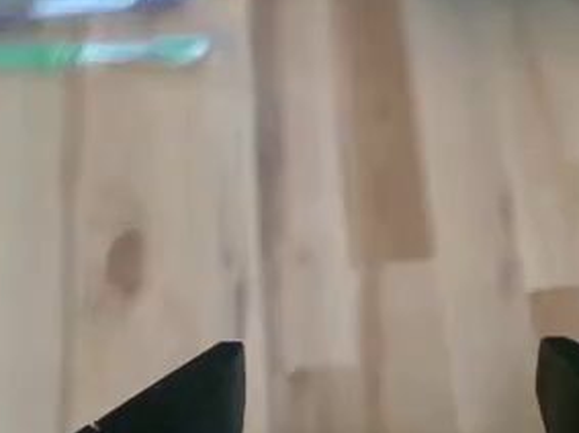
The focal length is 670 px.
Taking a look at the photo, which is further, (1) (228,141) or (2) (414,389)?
(1) (228,141)

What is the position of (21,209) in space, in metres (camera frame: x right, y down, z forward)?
(-0.133, -0.003, 0.340)

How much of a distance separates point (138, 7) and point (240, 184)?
121mm

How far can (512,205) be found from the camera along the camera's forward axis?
33.7 cm

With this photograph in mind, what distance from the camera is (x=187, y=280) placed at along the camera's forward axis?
1.068 feet

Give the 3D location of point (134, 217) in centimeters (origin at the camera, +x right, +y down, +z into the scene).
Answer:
(-7.7, 0.1, 33.8)

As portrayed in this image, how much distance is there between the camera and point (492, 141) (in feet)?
1.148

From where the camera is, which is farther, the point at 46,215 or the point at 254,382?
the point at 46,215

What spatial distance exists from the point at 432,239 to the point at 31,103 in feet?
0.727

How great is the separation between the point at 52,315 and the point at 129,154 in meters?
0.090

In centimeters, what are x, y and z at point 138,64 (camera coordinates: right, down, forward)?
(-8.1, -8.2, 36.8)

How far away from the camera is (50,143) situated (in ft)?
1.156

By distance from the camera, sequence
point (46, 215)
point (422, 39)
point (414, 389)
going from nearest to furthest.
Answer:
1. point (414, 389)
2. point (46, 215)
3. point (422, 39)

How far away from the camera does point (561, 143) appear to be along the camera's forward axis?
349 millimetres

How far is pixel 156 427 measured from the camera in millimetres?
73

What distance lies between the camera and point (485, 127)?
35.3 cm

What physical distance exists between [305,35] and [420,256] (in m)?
0.141

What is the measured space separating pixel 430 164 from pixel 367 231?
0.168ft

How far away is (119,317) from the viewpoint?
12.58 inches

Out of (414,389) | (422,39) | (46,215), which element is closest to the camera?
(414,389)

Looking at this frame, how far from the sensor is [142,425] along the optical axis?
7.3 centimetres

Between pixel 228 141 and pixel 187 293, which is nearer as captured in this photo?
pixel 187 293

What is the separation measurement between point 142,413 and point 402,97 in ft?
1.006
